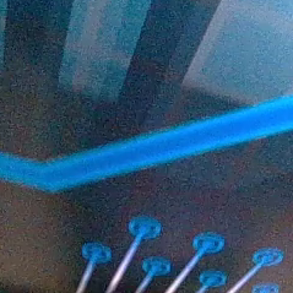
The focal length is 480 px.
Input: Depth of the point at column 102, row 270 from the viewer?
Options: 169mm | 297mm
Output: 297mm
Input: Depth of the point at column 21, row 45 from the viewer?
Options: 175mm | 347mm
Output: 175mm
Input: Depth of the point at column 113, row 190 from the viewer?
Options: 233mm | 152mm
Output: 233mm
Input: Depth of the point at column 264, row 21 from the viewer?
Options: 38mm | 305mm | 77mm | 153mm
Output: 153mm
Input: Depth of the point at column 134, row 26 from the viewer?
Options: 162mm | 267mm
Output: 162mm
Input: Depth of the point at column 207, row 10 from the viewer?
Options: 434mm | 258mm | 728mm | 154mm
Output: 154mm
